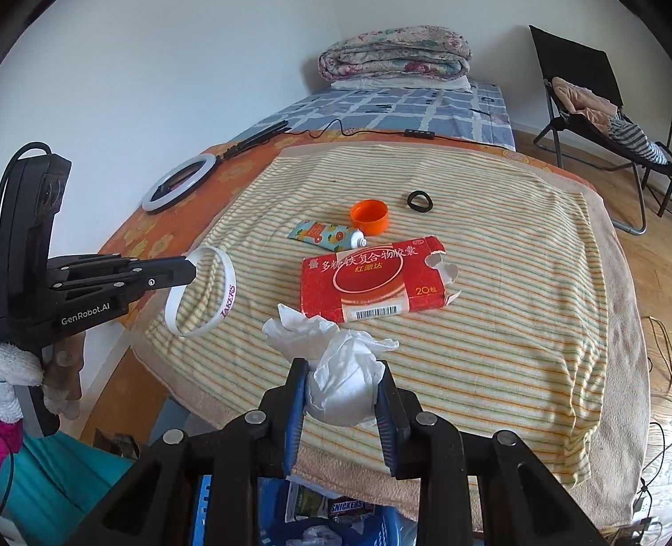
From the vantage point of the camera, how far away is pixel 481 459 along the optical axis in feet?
0.185

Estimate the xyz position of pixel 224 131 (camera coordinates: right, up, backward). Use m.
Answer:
(-0.439, 0.571, -0.921)

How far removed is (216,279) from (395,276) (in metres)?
0.223

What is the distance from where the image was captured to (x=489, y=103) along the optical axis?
795 mm

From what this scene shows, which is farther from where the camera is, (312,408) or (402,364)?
(402,364)

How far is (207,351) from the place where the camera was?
0.872ft

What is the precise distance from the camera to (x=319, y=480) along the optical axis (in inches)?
6.65

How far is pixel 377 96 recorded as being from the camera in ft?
3.208

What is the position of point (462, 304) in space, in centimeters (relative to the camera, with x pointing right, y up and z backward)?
(12.2, -2.9, -24.2)

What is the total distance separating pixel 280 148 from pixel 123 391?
86.3 cm

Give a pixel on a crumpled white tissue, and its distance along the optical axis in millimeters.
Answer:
(339, 372), 106 millimeters

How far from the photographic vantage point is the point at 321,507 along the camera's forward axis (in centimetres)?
33.7

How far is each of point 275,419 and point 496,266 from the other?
0.277 meters

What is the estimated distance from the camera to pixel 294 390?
3.50 inches

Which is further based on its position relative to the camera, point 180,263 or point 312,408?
point 180,263

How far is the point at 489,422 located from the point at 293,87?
4.929ft

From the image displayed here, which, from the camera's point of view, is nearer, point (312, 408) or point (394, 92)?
point (312, 408)

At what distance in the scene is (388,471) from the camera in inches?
6.35

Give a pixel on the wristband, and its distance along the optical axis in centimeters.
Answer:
(210,297), 31.4 centimeters
